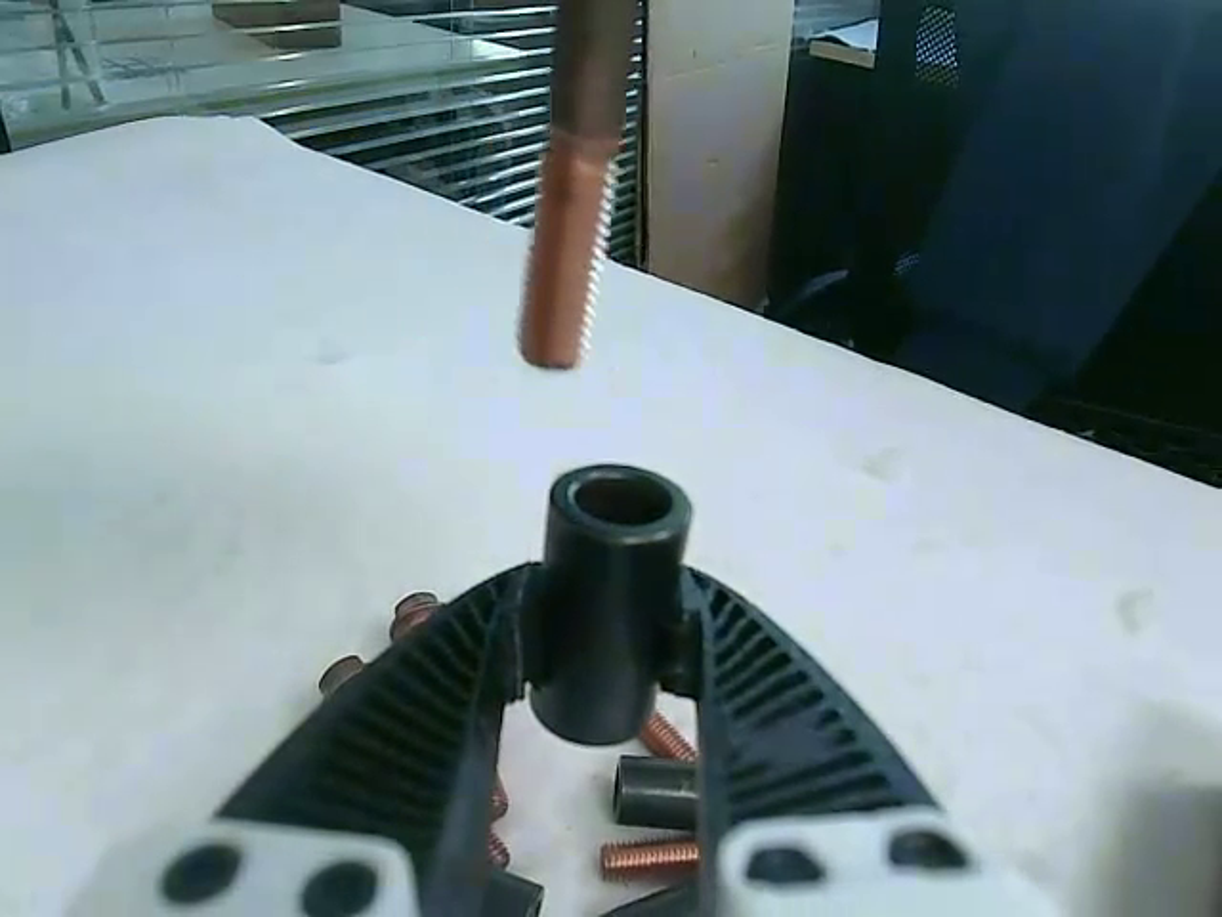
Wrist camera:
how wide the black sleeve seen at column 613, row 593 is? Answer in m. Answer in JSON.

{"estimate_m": 0.020}

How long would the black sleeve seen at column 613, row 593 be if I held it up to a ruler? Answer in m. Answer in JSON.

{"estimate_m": 0.042}

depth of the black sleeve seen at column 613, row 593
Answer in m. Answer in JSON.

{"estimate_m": 0.116}

